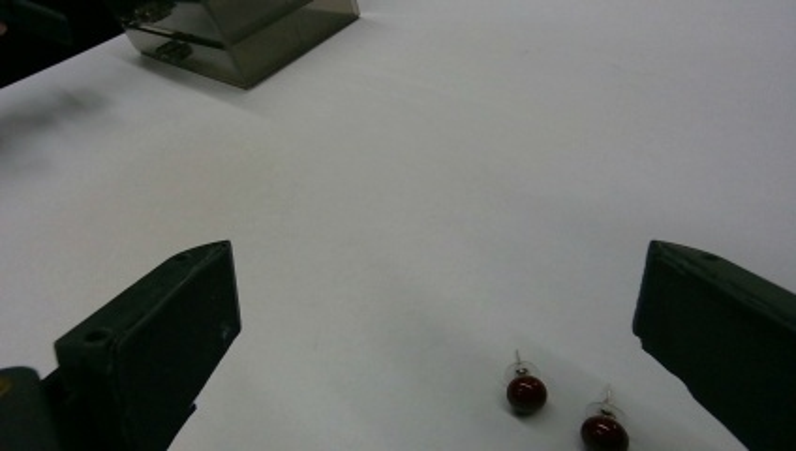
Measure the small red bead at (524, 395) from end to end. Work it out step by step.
Real size ≈ 1.1 cm
Edge pixels: (507, 395), (547, 395)
Size in pixels = 547 − 507 = 40 px
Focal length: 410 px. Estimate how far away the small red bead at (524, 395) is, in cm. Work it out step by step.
Depth = focal length × real size ÷ size in pixels = 410 × 1.1 ÷ 40 = 11.3 cm
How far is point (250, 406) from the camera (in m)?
0.14
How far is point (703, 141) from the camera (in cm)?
18.0
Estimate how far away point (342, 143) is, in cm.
24.3
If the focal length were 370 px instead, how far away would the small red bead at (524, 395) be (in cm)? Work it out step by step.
Depth = focal length × real size ÷ size in pixels = 370 × 1.1 ÷ 40 = 10.2 cm
